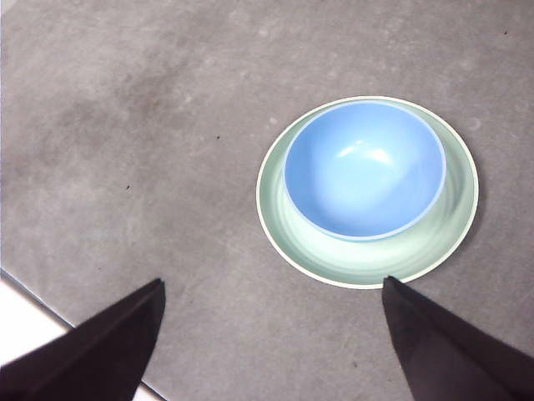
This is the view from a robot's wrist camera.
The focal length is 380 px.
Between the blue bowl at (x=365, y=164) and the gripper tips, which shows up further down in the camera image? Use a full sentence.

In the camera image, the gripper tips appear further down.

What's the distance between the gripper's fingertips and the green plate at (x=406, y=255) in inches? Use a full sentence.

From the fingertips, the distance to the green plate comes to 10 inches.

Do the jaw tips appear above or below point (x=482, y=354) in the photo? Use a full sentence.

The jaw tips appear above point (x=482, y=354) in the photo.

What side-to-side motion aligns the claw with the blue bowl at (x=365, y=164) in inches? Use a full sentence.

Measured sideways from the fingers, the position of the blue bowl is 4 inches right.

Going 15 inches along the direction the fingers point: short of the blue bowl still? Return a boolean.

False

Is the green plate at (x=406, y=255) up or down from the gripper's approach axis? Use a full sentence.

In the gripper's own frame, the vertical direction toward the green plate at (x=406, y=255) is down.

